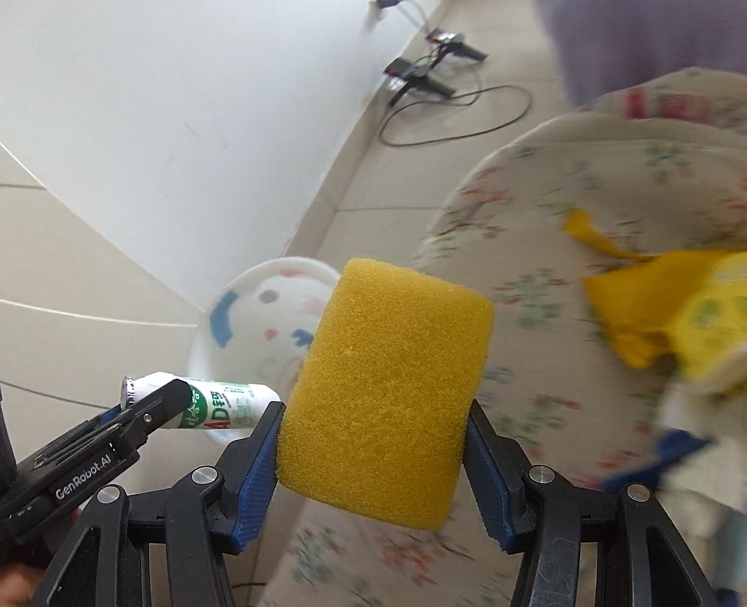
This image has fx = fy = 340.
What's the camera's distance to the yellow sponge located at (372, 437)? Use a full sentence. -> The distance between the lens and the yellow sponge located at (372, 437) is 10.2 centimetres.
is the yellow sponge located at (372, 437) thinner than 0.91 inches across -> Nope
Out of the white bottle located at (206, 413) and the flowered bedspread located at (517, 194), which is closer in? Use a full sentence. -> Looking at the white bottle located at (206, 413) and the flowered bedspread located at (517, 194), the camera sits closer to the white bottle.
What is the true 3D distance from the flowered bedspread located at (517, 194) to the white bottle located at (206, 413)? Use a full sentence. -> The flowered bedspread located at (517, 194) and the white bottle located at (206, 413) sit about 26.4 centimetres from each other.
